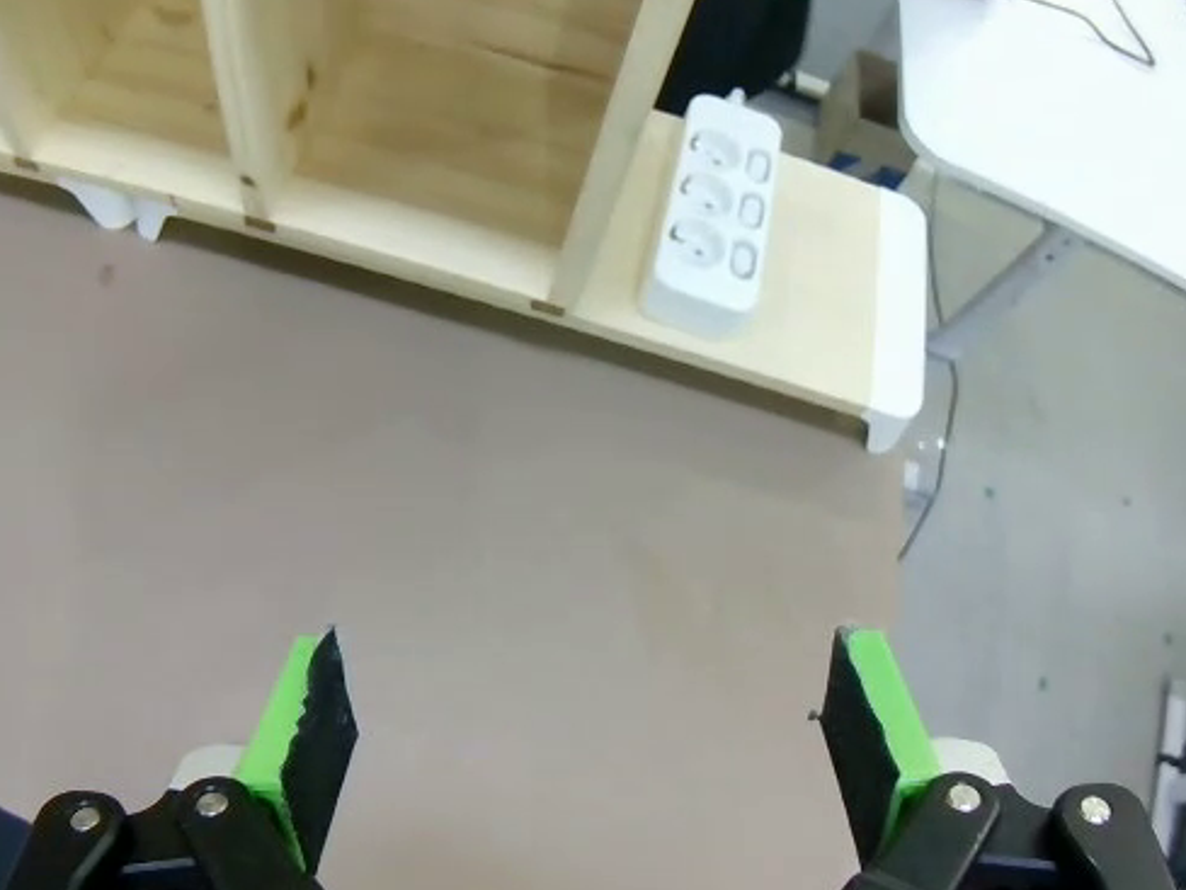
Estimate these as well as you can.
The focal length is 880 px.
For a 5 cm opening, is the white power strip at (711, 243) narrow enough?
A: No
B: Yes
A
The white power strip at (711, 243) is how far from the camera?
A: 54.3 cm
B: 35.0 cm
A
